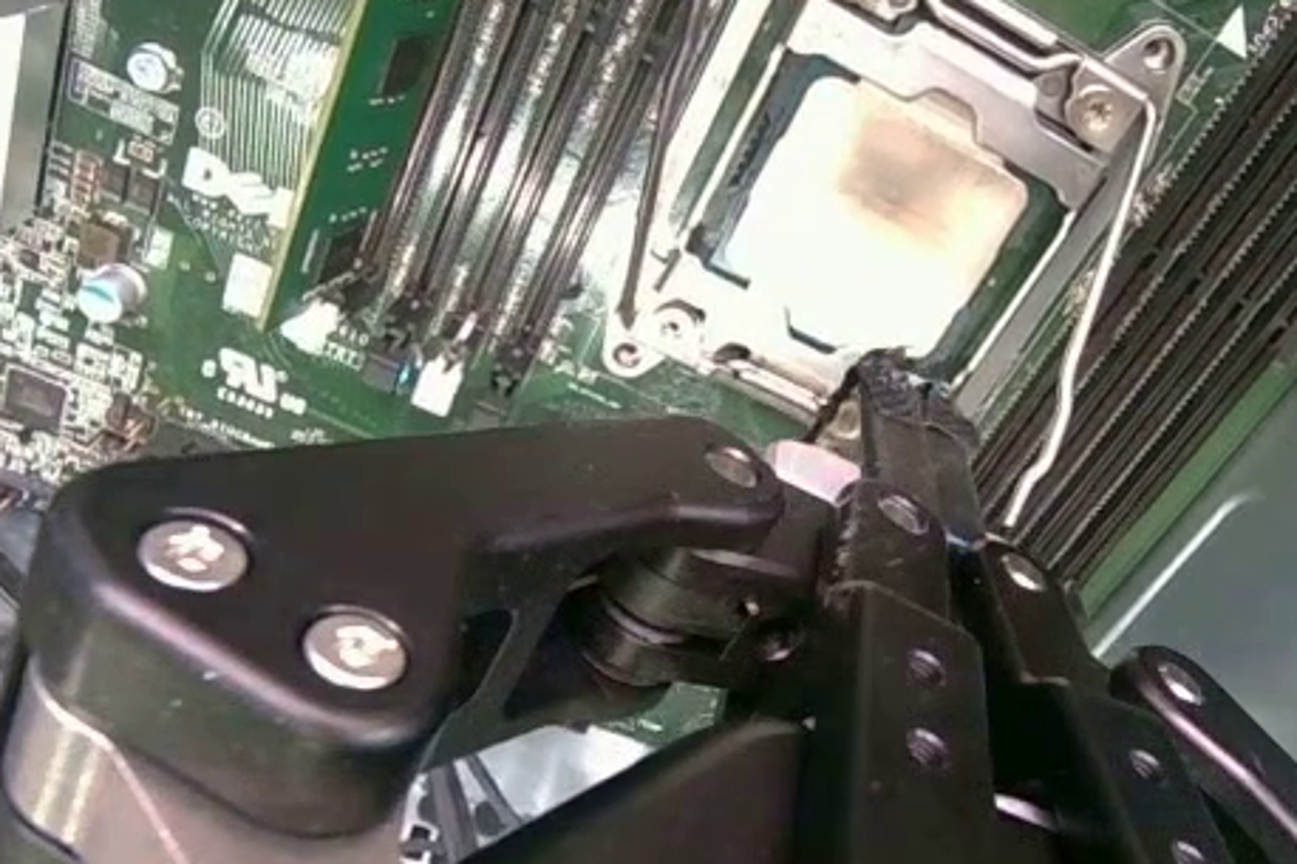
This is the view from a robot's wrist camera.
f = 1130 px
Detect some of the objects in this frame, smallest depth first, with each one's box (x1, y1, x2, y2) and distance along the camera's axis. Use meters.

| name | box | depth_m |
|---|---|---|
| small black chip | [379, 34, 433, 99] | 0.173 |
| small black chip | [317, 221, 368, 283] | 0.189 |
| small black chip | [125, 173, 159, 212] | 0.200 |
| small black chip | [76, 221, 127, 269] | 0.203 |
| cylindrical capacitor | [74, 263, 147, 323] | 0.204 |

